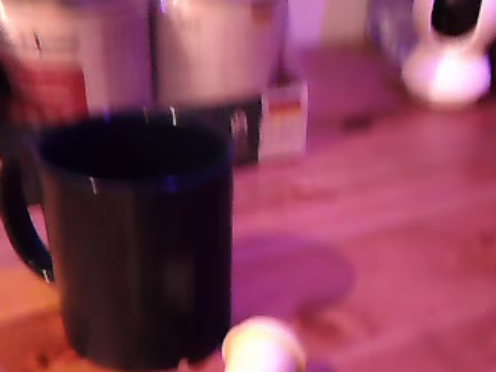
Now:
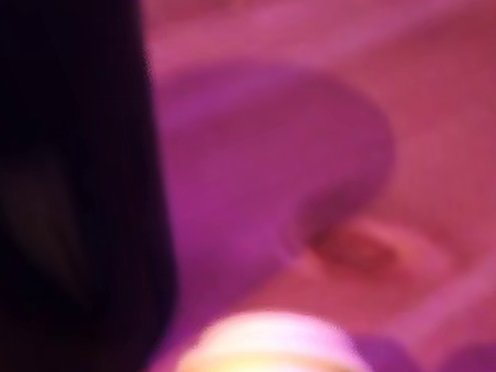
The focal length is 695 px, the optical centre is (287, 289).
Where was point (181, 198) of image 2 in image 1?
[239, 291]
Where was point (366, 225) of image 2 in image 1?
[328, 313]
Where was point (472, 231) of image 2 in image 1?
[383, 323]
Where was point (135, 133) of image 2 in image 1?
[223, 246]
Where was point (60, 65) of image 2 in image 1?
[204, 216]
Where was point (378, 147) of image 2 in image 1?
[346, 281]
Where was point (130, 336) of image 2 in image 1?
[206, 335]
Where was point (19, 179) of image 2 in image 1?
[182, 252]
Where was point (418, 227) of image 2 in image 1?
[356, 318]
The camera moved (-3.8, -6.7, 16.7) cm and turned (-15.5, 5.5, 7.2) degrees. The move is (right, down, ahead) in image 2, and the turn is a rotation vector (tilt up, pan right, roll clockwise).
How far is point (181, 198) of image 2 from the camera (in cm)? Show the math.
Match in image 1: (239, 291)
Lens distortion: small
With the camera's turn undone = (239, 291) rotated by (15.5, -5.5, -7.2) degrees = (157, 108)
Disparity in y = 108 - 198 = -90 px
Pixels from centre = 108 - 289 = -181 px
Depth = (focal length · move down - pixels from centre · move ahead) / disparity = (695 · (-6.7) - (-181) · 16.7) / (-90) = (-4656.5 - (-3022.7)) / (-90) = -1633.8 / (-90) = 18.2 cm
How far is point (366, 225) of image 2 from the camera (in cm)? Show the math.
Match in image 1: (328, 313)
Lens distortion: small
With the camera's turn undone = (328, 313) rotated by (15.5, -5.5, -7.2) degrees = (252, 121)
Disparity in x = 252 - 366 = -114 px
Pixels from centre = 252 - 287 = -35 px
Depth = (focal length · move right - pixels from centre · move ahead) / disparity = (695 · (-3.8) - (-35) · 16.7) / (-114) = (-2641 - (-584.5)) / (-114) = -2056.5 / (-114) = 18.0 cm
